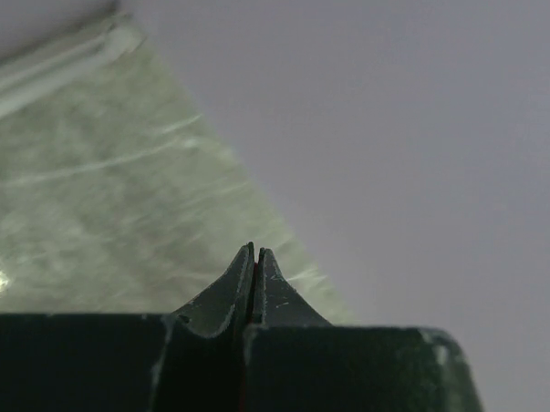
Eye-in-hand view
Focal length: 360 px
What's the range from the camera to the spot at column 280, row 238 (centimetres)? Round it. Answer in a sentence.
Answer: The spot at column 280, row 238 lies at roughly 60 centimetres from the camera.
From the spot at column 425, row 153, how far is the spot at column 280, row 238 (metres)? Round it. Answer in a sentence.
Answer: The spot at column 280, row 238 lies at a distance from the spot at column 425, row 153 of about 0.28 metres.
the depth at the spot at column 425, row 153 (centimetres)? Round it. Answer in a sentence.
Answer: Looking through the camera, the spot at column 425, row 153 is about 40 centimetres away.
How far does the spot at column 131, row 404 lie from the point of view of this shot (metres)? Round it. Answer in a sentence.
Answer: From where the picture was taken, the spot at column 131, row 404 is about 0.03 metres away.
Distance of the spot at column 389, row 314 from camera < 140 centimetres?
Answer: yes
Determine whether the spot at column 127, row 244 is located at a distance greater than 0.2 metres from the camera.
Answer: yes
